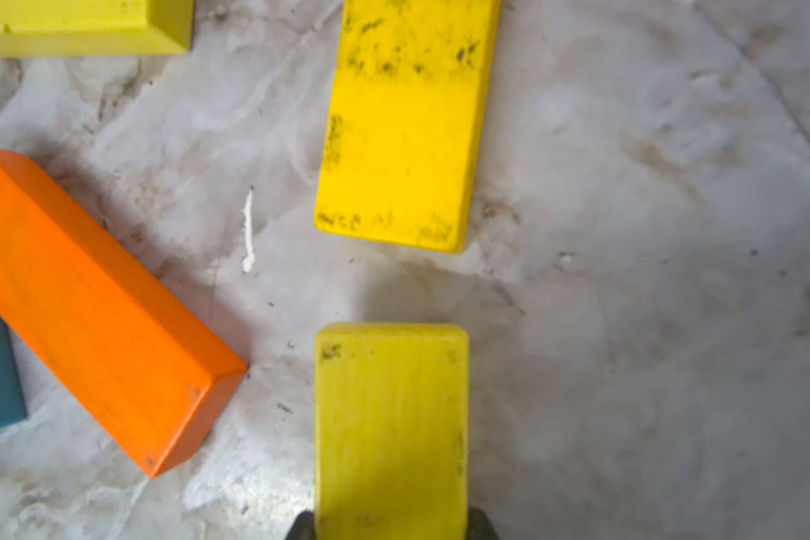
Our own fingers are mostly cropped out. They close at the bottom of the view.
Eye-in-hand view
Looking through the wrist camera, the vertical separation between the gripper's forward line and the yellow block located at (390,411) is thirty-two millimetres up.
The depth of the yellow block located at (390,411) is eighty-one millimetres.
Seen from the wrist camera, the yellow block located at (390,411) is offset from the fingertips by one millimetre left.
